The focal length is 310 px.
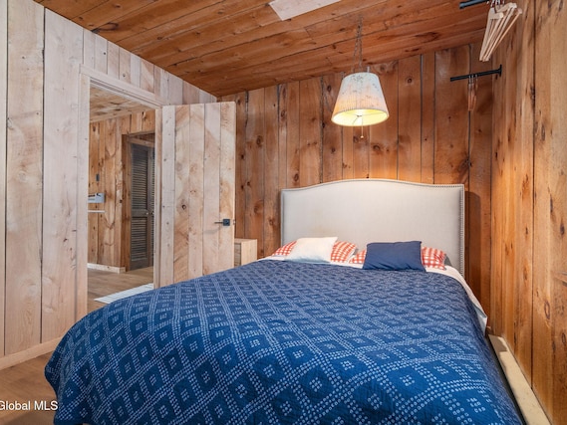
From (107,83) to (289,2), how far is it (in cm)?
165

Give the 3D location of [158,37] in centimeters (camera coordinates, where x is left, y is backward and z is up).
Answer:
(105, -255, 147)

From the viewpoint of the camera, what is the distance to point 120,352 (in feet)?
3.80

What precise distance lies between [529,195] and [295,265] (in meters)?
1.51

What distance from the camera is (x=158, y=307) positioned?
1294mm

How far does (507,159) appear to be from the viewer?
209 cm

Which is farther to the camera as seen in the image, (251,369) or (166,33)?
(166,33)

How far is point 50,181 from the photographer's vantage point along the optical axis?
7.29 feet

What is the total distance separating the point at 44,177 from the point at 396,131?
116 inches

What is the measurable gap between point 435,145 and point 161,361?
2719 millimetres

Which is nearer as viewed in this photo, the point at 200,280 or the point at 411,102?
the point at 200,280

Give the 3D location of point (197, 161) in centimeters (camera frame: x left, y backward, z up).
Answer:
(85, -303, 50)

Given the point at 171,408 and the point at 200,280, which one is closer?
the point at 171,408

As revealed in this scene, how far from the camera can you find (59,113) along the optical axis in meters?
2.27

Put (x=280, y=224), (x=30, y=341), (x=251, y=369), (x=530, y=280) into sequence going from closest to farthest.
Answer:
(x=251, y=369) → (x=530, y=280) → (x=30, y=341) → (x=280, y=224)

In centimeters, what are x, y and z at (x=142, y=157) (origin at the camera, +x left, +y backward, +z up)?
(251, -541, 98)

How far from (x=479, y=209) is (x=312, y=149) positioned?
162 centimetres

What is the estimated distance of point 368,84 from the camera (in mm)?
2152

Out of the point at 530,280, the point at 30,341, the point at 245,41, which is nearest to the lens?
the point at 530,280

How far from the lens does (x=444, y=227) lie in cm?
262

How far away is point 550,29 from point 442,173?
4.88 feet

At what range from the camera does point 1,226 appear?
6.44 feet

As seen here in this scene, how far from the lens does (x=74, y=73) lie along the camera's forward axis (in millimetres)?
2353
